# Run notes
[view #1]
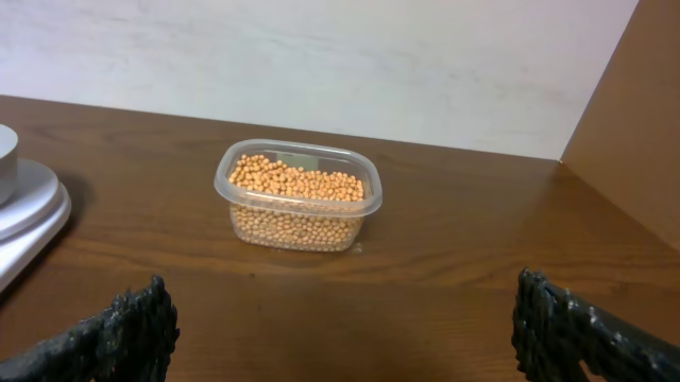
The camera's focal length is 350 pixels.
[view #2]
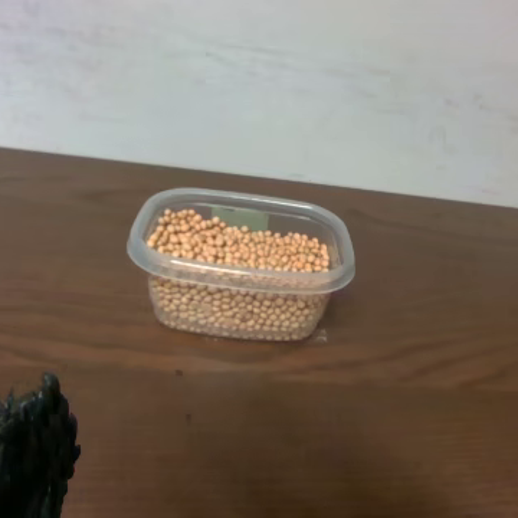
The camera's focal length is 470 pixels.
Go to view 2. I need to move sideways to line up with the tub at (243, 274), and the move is 3 cm to the left.
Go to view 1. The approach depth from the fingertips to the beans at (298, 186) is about 25 cm.
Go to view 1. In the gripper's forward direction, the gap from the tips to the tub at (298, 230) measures 21 cm.
